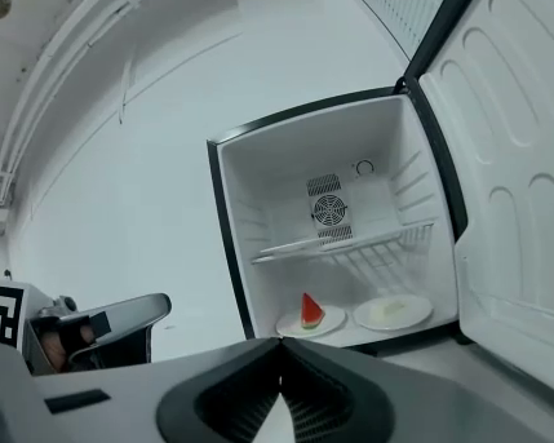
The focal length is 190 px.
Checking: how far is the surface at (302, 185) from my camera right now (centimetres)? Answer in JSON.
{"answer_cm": 54.1}
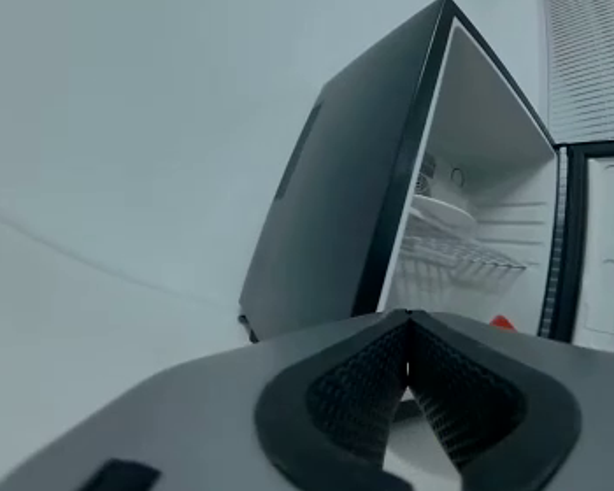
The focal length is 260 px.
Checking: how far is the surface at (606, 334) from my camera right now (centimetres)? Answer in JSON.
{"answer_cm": 24.6}
